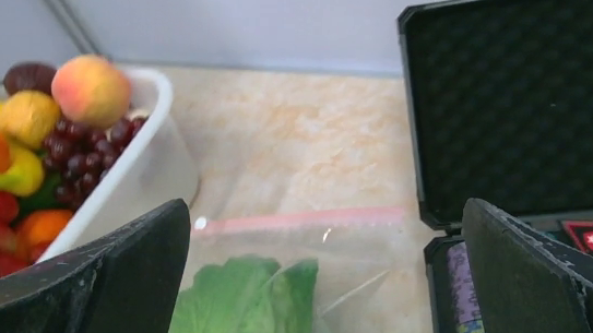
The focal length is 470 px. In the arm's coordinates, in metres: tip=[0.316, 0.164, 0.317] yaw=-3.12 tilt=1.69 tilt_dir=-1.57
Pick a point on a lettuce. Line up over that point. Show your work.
Lettuce: pixel (244, 309)
Spot straight below the gripper: below the image
Offset right in the image: about -0.110 m
Offset up in the image: about 0.081 m
Image right, in the arm's axes = (cos(yaw), sin(yaw)) = (cos(-3.12), sin(-3.12)) = (-1.000, -0.022)
Image up, in the arm's axes = (-sin(yaw), cos(yaw)) = (0.022, -1.000)
Move = offset right * image right + offset up * image up = -0.110 * (-1.000, -0.022) + 0.081 * (0.022, -1.000) = (0.112, -0.079) m
Goal = tip + move = (0.316, 0.164) + (0.112, -0.079) = (0.428, 0.085) m
Distance to move = sqrt(0.112^2 + (-0.079)^2) = 0.137 m
Lined up before moving (within 0.02 m)? 0.137 >= 0.02, so no
